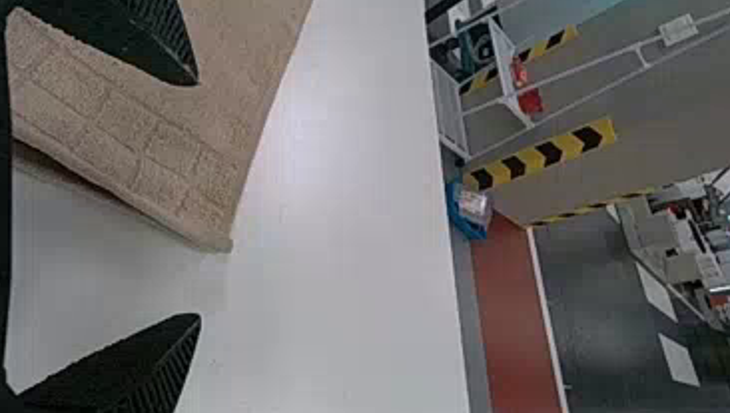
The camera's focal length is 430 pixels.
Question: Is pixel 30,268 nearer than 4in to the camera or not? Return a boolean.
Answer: false

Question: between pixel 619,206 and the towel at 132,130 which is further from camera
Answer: pixel 619,206

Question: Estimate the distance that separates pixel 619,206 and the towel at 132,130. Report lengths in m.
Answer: ~7.050m

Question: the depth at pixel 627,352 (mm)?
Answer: ~4019mm

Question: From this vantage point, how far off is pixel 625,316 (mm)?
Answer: ~4403mm

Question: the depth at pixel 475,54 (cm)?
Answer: ~267.9cm

